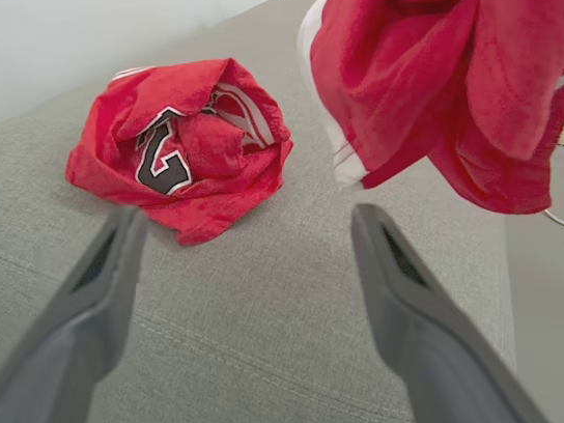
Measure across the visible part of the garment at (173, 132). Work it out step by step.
Physical span ≈ 16.4 cm
Edge pixels: (101, 93), (276, 190)
Span in pixels = sqrt((276 - 101)^2 + (190 - 93)^2) = 200 px
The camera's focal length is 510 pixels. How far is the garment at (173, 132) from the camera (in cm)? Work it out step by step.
Distance = focal length * physical span / span in pixels = 510 * 16.4 / 200 = 41.8 cm
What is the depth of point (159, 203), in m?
0.40
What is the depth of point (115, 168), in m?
0.40
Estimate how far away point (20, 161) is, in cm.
45.7
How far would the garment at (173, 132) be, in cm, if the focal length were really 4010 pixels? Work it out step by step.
Distance = focal length * physical span / span in pixels = 4010 * 16.4 / 200 = 328.8 cm
